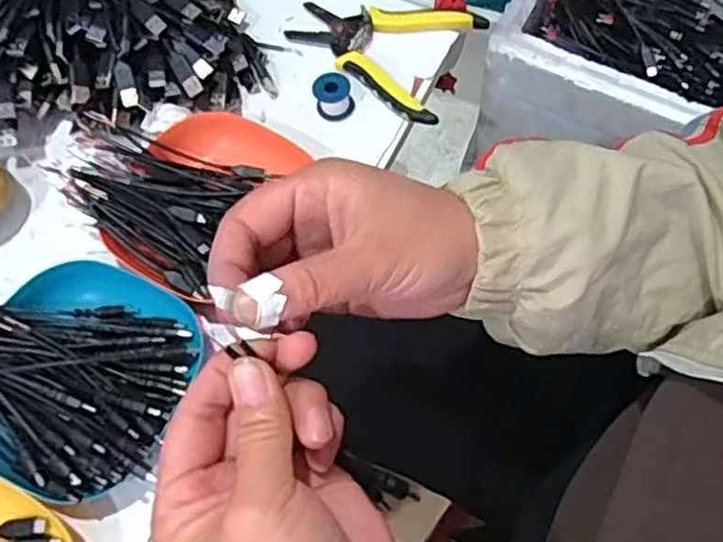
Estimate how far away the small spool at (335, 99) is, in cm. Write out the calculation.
Edge pixels: (333, 70), (333, 122)
True size: about 4.2 cm
Size in pixels = 122 - 70 = 52 px
Focal length: about 690 px
Distance = focal length * true size / size in pixels = 690 * 4.2 / 52 = 55.7 cm
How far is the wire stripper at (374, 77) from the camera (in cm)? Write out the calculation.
Edge pixels: (284, 35), (437, 118)
True size: about 14.9 cm
Size in pixels = sqrt((437 - 284)^2 + (118 - 35)^2) = 174 px
Distance = focal length * true size / size in pixels = 690 * 14.9 / 174 = 59.1 cm
